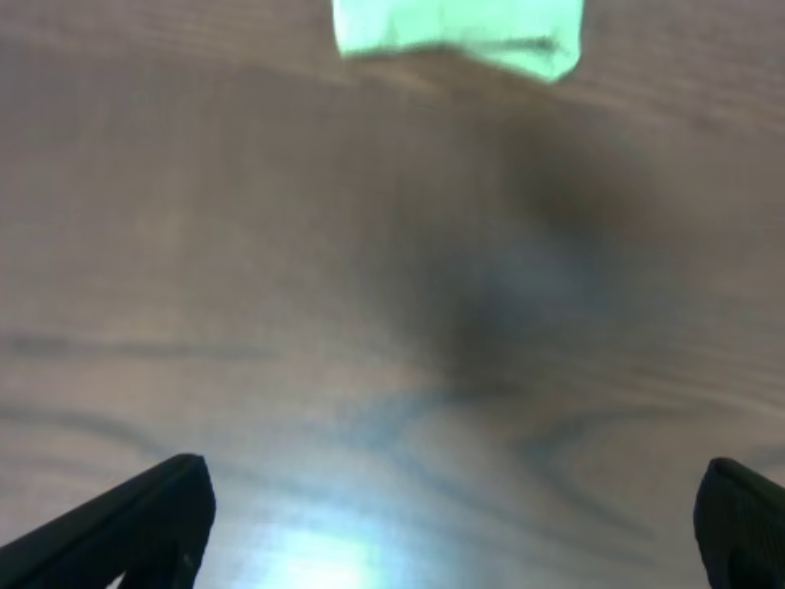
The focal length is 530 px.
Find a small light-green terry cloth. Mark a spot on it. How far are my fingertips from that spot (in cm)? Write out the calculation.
Where the fingertips would meet: pixel (443, 483), depth ≈ 9.5 cm
Small light-green terry cloth: pixel (515, 33), depth ≈ 35.4 cm
Ahead = object depth - fingertip depth = 35.4 - 9.5 = 25.9 cm
Right of the fingertips ≈ 4.6 cm
Down from the fingertips ≈ -20.9 cm
Straight-line distance = sqrt(ahead^2 + right^2 + down^2) = sqrt(25.9^2 + 4.6^2 + (-20.9)^2) = 33.6 cm
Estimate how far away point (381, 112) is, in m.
0.340
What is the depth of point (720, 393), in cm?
30.4
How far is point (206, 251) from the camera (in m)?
0.315
